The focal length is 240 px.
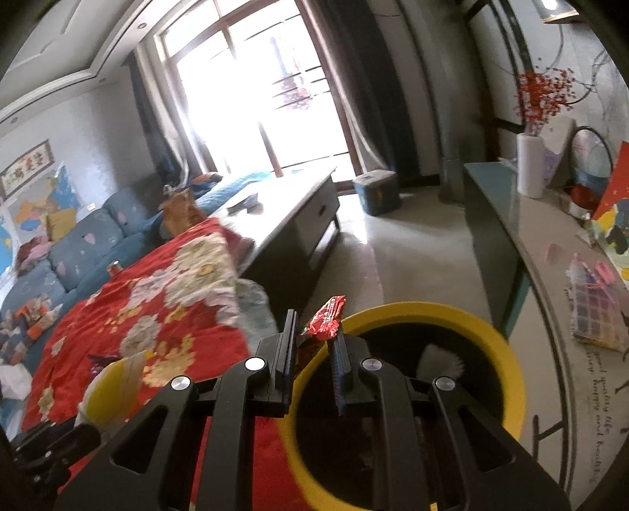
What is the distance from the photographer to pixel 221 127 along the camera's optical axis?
2.230 meters

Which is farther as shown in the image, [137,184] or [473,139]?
[137,184]

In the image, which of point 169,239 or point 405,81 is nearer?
point 405,81

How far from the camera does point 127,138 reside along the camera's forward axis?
2.256m

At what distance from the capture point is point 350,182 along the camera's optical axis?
215.9cm

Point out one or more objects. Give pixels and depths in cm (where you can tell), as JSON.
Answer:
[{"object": "glass-topped sideboard", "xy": [550, 251]}, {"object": "blue box", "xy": [377, 193], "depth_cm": 152.6}, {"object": "red wrapper", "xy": [326, 320], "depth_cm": 11.0}, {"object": "grey coffee table", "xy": [291, 208], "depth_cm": 102.5}, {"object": "blue sofa", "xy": [91, 239]}]

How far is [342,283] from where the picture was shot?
118.0 centimetres

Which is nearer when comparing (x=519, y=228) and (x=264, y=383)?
(x=264, y=383)

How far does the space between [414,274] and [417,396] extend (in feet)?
3.568

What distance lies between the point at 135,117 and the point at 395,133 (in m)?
3.276

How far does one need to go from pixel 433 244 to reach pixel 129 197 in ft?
10.244

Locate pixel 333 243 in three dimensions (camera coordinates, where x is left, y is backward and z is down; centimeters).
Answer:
(-12.2, -146.7, -9.0)

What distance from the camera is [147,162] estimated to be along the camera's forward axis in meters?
2.579

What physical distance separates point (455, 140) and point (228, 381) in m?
1.637

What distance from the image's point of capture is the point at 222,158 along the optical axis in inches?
97.12

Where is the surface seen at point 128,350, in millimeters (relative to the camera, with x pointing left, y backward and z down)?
(302, -287, 150)

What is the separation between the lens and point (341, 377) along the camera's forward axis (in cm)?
7.6

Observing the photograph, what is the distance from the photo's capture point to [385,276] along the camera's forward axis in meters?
1.124
